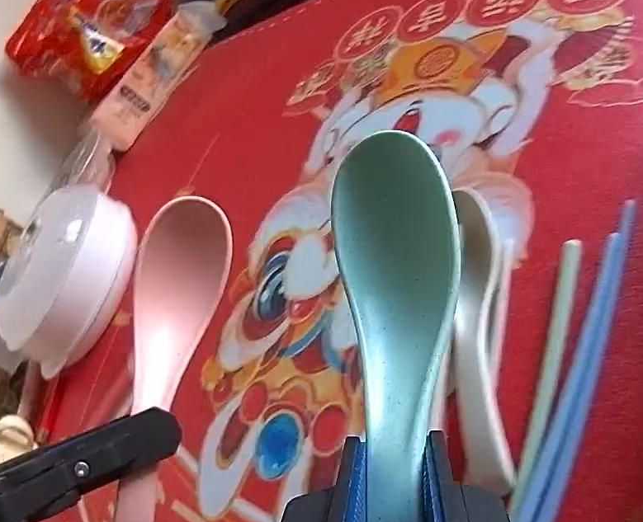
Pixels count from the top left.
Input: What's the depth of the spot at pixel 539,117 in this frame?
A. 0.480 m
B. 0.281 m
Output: B
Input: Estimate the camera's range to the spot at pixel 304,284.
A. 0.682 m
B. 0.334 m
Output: B
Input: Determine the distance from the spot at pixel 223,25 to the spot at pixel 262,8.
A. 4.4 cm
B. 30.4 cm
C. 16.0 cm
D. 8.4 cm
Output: D
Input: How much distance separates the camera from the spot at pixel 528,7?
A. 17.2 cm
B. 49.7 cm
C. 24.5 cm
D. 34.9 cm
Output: D
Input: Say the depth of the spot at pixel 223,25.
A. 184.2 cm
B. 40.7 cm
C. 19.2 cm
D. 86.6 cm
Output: D
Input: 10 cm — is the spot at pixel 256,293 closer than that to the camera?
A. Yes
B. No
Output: B
